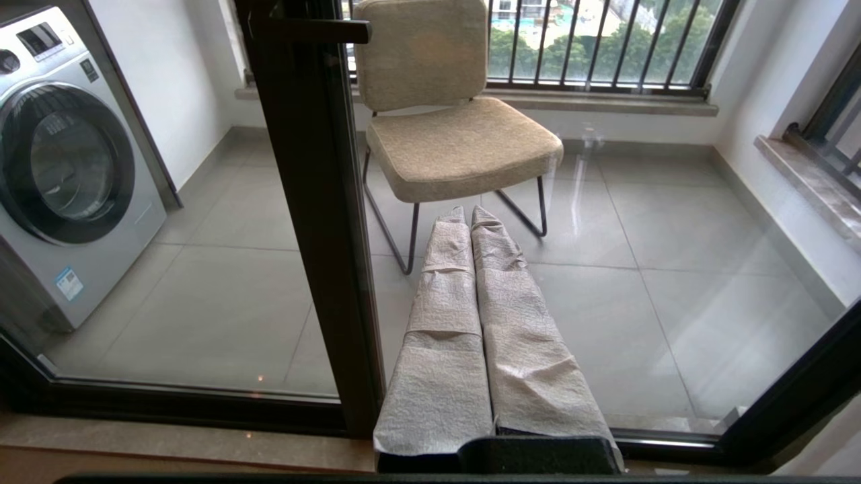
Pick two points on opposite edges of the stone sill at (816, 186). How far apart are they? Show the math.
True size ≈ 11.2 cm
Edge pixels: (805, 198), (829, 175)
Apparent size = √((829 - 805)² + (198 - 175)²) = 33 px
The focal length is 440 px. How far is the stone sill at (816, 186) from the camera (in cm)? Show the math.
Depth = focal length · true size / apparent size = 440 · 11.2 / 33 = 149.3 cm
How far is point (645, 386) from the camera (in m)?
1.25
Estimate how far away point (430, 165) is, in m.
1.33
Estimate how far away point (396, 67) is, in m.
1.51
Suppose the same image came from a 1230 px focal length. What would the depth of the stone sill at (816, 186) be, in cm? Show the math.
Depth = focal length · true size / apparent size = 1230 · 11.2 / 33 = 417.5 cm
